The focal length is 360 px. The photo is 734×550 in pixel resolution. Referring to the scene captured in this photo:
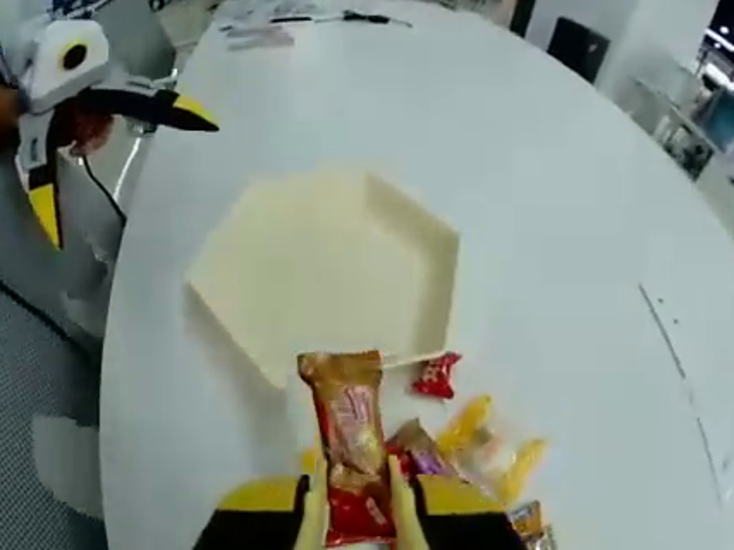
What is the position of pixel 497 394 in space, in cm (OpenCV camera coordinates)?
(10.2, 9.1, 25.7)

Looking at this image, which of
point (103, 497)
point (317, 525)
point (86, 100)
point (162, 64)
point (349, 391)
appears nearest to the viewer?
point (317, 525)

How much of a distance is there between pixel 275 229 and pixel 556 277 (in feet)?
0.93

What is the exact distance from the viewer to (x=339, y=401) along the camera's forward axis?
0.14m

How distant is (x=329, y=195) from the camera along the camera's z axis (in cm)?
34.4

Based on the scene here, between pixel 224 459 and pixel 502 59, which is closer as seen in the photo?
pixel 224 459

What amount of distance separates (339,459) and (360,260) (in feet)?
0.68

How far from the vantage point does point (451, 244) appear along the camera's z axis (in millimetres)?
303

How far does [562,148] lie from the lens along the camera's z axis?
531 mm

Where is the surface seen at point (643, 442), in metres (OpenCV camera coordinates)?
(0.262, 0.146, 0.237)

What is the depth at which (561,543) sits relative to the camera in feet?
0.60

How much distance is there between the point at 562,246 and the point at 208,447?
40.1 centimetres

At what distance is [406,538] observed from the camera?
0.232 feet

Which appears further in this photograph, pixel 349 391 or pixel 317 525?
pixel 349 391

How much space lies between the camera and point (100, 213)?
0.30 m

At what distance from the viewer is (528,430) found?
240 millimetres

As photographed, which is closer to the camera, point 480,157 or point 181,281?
point 181,281

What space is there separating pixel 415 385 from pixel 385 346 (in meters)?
0.04

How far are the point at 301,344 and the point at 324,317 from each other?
0.094 ft

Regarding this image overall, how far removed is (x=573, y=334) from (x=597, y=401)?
0.07 meters

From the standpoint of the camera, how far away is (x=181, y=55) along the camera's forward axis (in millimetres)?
1233

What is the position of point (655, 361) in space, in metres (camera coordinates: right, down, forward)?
(0.317, 0.083, 0.294)

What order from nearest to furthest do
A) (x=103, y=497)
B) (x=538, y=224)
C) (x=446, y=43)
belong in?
(x=103, y=497) < (x=538, y=224) < (x=446, y=43)
